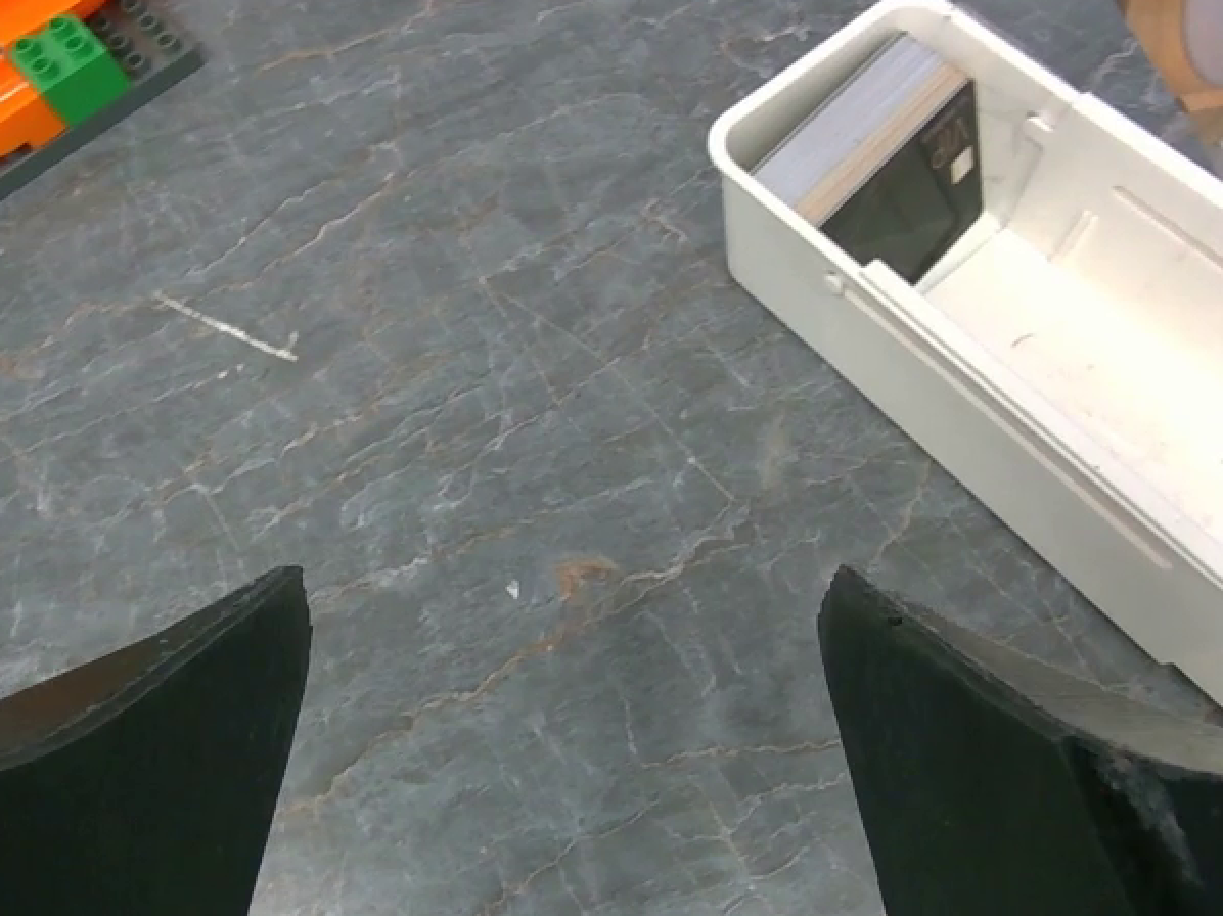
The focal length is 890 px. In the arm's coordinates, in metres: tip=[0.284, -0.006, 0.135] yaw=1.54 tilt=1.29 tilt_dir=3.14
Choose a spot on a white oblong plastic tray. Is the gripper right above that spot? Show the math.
White oblong plastic tray: at (1164, 379)
Spot straight below the gripper: (607, 703)
Gap right in the picture ≈ 0.185 m
Gap up in the picture ≈ 0.100 m
Picture right, in the arm's axes = (cos(yaw), sin(yaw)) = (cos(1.54), sin(1.54)) = (0.031, 1.000)
Picture up, in the arm's axes = (-sin(yaw), cos(yaw)) = (-1.000, 0.031)
Move = gap right × picture right + gap up × picture up = 0.185 × (0.031, 1.000) + 0.100 × (-1.000, 0.031) = (-0.094, 0.188) m
Goal = tip + move = (0.284, -0.006) + (-0.094, 0.188) = (0.190, 0.182) m
Distance to move = √((-0.094)² + 0.188²) = 0.210 m
Lined up (within 0.02 m)? 0.210 ≥ 0.02, so no
